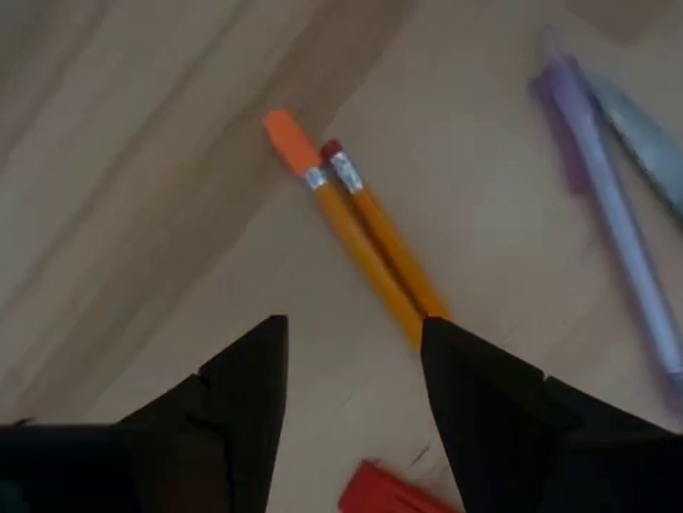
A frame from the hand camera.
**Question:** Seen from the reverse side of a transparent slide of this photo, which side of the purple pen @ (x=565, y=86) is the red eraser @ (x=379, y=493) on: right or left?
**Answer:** right

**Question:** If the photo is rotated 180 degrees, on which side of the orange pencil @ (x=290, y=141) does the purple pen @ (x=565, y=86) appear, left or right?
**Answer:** left

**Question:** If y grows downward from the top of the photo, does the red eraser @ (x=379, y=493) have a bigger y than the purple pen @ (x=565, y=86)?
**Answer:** yes

